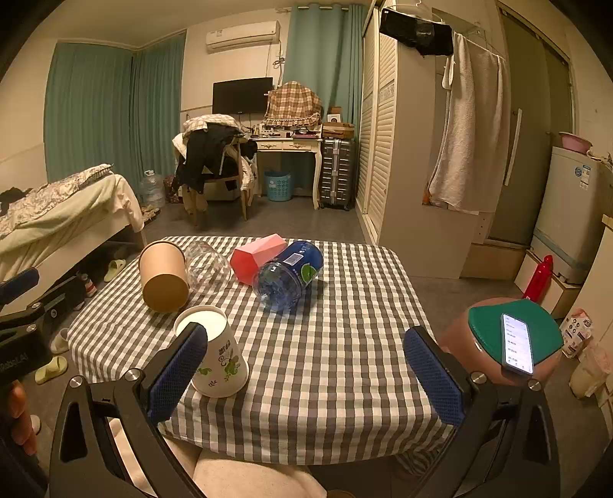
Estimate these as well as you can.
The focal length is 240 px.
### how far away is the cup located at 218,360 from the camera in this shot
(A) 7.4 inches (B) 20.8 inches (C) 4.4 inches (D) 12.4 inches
A

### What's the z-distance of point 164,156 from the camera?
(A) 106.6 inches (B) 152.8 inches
A

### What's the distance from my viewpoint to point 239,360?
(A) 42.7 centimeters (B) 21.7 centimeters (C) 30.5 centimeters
B

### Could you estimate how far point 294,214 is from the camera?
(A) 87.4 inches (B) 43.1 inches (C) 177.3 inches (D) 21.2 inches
A

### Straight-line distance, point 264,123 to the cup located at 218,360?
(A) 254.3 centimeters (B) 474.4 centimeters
A

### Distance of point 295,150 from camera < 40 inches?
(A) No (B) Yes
A

